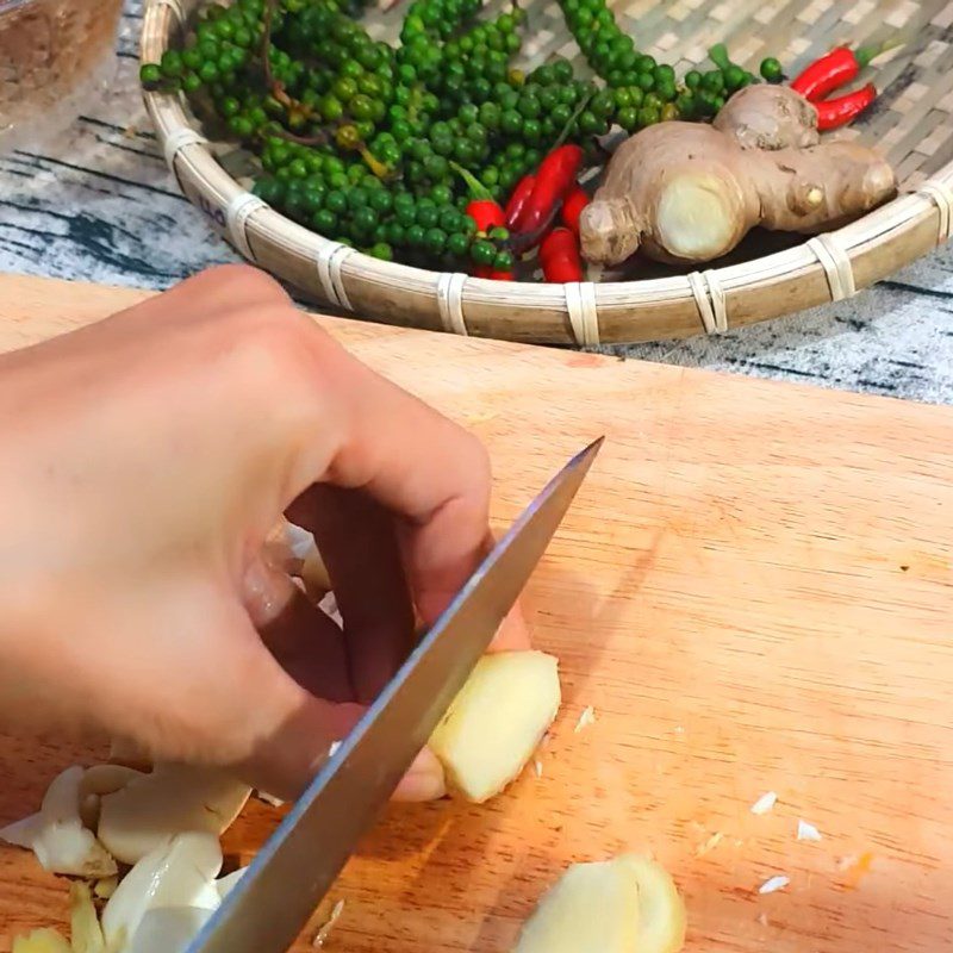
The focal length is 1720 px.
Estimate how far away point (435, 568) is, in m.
0.354
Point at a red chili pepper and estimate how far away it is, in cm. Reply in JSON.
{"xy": [835, 70], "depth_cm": 51.8}
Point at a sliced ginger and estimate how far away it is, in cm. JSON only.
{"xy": [497, 721], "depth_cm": 34.8}
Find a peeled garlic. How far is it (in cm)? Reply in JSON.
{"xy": [168, 808], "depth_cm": 34.7}
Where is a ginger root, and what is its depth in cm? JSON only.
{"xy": [728, 184], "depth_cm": 46.0}
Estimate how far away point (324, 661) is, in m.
0.365
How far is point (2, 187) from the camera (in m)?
0.532
